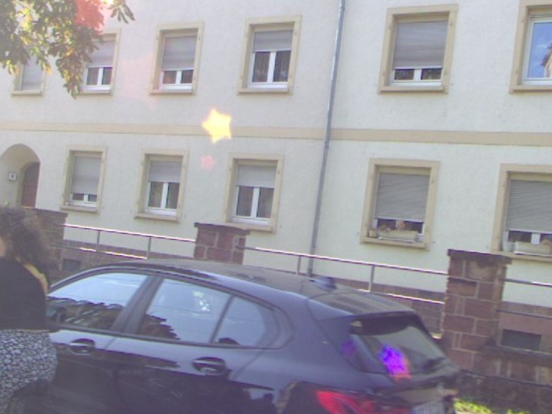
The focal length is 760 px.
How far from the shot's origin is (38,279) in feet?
11.5

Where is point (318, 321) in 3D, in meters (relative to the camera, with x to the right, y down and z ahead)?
(0.23, 0.60, 4.08)

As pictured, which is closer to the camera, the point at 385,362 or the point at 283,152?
the point at 385,362

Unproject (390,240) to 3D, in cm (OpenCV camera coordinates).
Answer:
(229, 67, 1533)

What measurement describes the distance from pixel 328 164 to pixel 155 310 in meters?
12.0

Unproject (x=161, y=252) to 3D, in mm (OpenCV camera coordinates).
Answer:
(-2802, 1084, 18503)

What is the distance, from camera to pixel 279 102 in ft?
56.3

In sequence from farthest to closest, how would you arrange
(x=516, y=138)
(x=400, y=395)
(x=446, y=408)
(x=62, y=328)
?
(x=516, y=138)
(x=446, y=408)
(x=400, y=395)
(x=62, y=328)

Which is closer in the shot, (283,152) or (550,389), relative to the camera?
(550,389)

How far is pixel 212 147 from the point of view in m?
18.0

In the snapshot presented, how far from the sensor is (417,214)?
15.3 m

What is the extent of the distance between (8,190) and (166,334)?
62.9 feet

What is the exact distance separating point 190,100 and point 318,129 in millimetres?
3679

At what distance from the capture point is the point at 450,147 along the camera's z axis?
14916 mm

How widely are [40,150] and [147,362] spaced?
17.9 m

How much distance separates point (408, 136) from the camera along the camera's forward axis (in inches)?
607

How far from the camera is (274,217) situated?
16867mm

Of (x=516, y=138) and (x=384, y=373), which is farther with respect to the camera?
(x=516, y=138)

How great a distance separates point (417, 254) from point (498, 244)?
1.59 meters

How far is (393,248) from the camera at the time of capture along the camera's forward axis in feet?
50.2

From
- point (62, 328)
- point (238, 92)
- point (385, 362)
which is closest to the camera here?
point (62, 328)

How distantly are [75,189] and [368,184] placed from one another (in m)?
8.71

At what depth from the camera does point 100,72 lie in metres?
20.6
